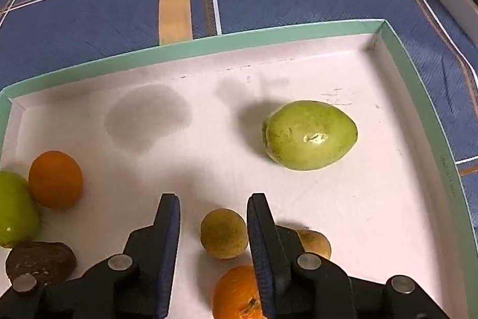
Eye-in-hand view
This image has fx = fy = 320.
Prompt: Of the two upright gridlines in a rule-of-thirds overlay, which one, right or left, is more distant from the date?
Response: Right.

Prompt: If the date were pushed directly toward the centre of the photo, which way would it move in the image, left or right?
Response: Right.

